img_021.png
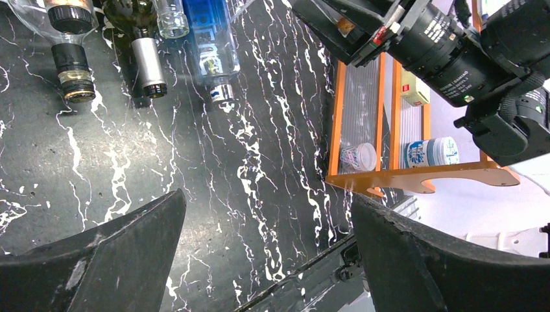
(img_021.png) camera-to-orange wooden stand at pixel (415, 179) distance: 0.476 m
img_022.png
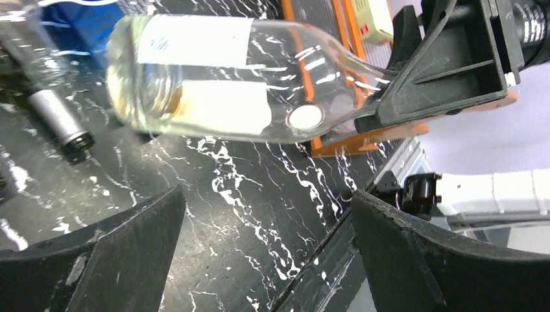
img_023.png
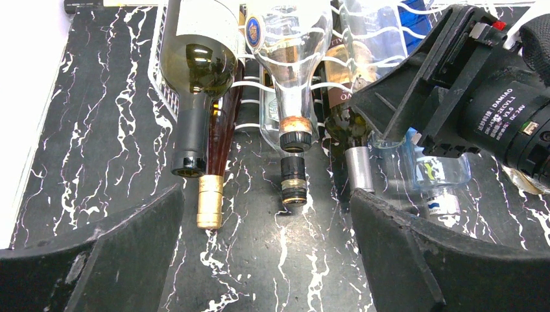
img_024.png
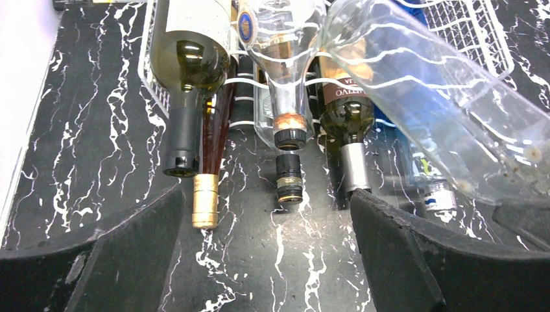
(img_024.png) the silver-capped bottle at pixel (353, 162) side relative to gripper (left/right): right
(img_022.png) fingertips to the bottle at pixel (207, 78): 0.081 m
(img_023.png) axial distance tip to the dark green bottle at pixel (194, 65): 0.145 m
